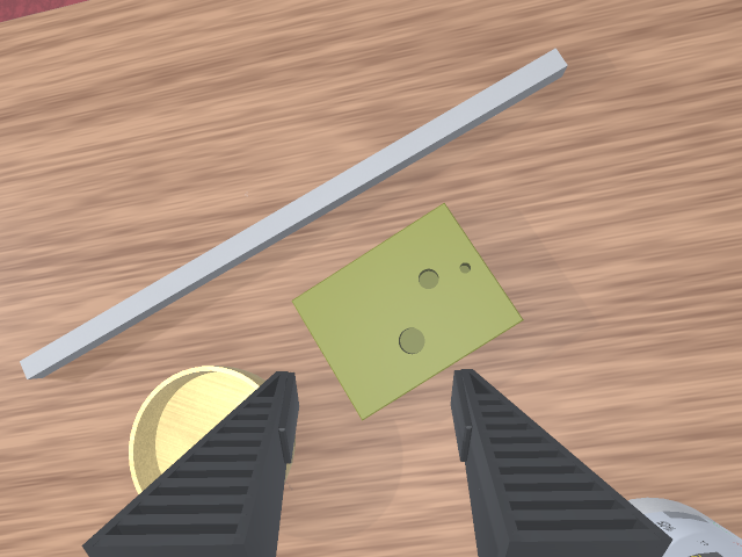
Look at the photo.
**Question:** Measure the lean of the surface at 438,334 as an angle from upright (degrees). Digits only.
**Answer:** 90

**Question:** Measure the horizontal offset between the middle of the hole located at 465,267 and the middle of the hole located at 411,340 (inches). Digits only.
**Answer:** 1.3

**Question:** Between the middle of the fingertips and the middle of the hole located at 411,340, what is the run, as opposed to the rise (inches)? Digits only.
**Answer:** 0.6

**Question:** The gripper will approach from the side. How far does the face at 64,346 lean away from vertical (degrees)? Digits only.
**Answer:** 90

